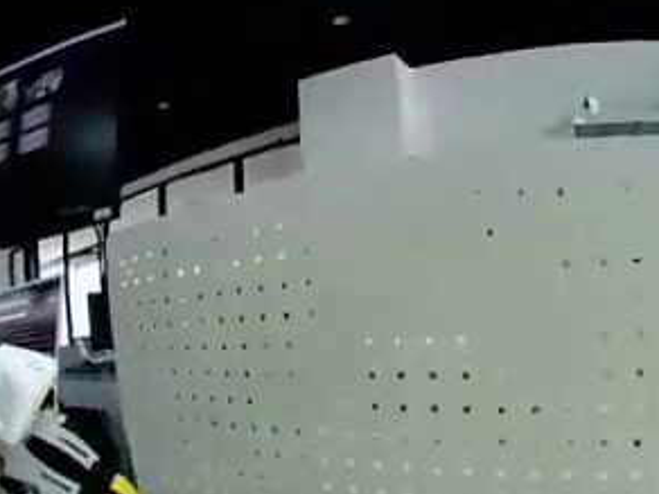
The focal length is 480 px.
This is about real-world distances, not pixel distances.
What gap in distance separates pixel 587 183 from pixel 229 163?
4258mm

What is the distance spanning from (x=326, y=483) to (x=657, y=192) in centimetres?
35.7

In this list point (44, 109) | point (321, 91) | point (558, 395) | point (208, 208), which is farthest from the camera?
point (321, 91)

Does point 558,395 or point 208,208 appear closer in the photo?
point 558,395

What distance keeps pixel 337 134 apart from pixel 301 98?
0.440 metres

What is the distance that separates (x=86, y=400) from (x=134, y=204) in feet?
9.688

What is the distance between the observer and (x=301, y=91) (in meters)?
3.228

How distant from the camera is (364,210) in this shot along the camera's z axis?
0.377m

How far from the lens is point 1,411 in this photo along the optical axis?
0.255 meters

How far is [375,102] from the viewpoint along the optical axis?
114.95 inches

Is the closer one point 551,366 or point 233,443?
point 551,366

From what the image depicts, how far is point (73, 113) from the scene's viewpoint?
2.244 ft

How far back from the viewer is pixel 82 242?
5326mm

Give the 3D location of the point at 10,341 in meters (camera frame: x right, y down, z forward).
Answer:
(-0.616, 0.143, 0.755)

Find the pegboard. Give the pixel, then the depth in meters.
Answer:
(490, 377), 0.320 meters

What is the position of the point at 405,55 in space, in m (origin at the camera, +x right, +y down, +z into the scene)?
(0.465, -1.302, 2.999)

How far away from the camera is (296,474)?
0.396 metres

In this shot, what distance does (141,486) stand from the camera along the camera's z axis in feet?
1.692
